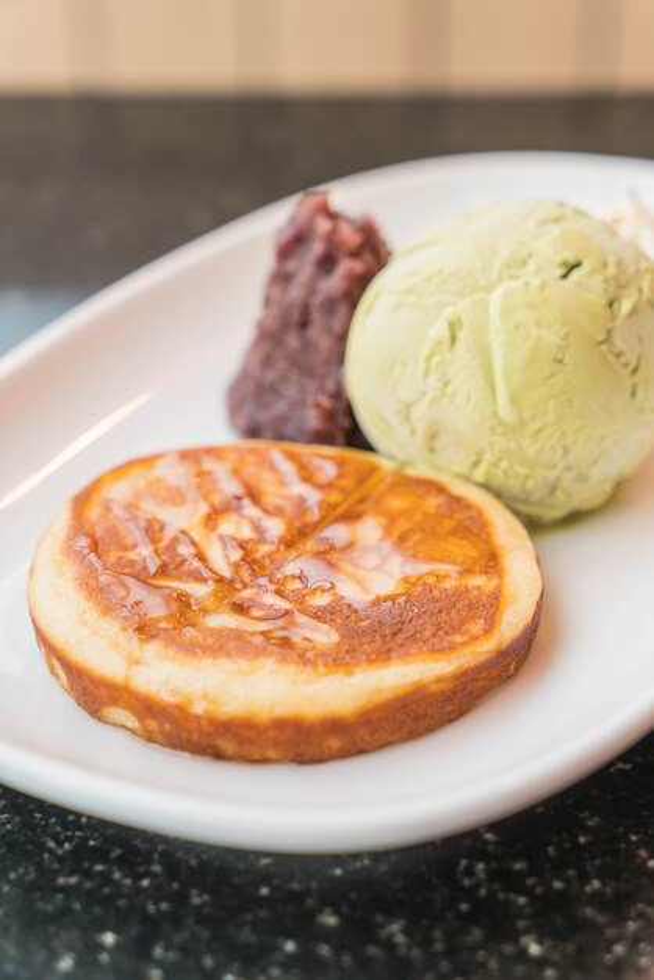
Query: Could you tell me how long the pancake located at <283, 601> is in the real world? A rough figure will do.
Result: Approx. 9 centimeters.
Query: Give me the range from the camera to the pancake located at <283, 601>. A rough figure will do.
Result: Approx. 41 centimeters.
